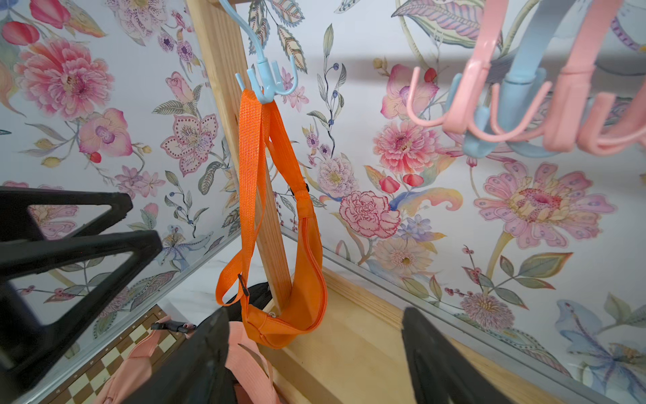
Fingertips to the hook seen at 269,80: how far? Round it.
22 centimeters

